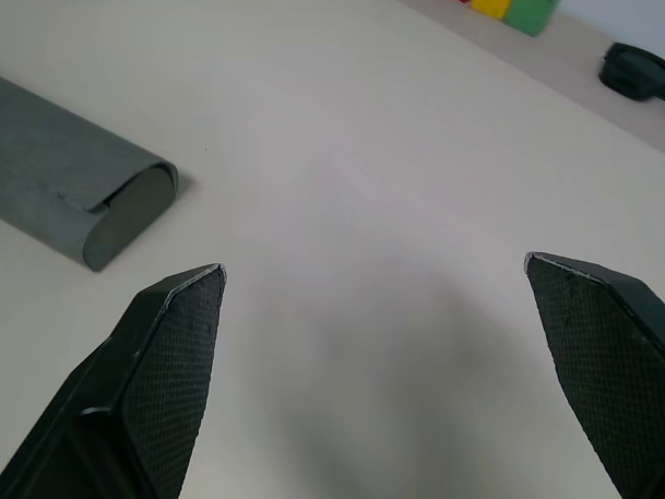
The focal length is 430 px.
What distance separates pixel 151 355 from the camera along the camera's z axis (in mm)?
64

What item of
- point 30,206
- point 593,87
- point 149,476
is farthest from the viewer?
point 593,87

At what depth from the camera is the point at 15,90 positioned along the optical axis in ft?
0.69

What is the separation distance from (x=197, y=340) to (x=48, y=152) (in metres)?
0.15

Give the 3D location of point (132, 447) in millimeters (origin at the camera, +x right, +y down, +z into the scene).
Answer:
(-27, 27, 59)

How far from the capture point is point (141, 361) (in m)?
0.06

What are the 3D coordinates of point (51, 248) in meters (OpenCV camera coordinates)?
(-0.124, -0.001, 0.189)

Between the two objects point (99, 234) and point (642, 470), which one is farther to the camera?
point (99, 234)

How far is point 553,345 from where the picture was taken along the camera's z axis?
90 millimetres

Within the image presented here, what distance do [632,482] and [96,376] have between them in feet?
0.26

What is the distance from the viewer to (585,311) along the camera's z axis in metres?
0.08

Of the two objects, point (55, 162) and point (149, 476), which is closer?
point (149, 476)

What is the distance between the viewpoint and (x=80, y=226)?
17.5 centimetres

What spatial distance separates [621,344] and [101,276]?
0.19 metres

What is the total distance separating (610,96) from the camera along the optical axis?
1.342 feet

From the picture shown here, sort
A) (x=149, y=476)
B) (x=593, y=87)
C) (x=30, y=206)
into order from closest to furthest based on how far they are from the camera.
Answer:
(x=149, y=476) → (x=30, y=206) → (x=593, y=87)

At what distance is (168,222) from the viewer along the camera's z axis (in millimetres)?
210

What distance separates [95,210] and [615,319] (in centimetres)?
18.2

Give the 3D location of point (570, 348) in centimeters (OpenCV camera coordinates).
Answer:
(4.6, 1.9, 8.3)

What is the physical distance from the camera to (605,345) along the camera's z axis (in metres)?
0.07

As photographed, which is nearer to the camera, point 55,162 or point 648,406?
point 648,406
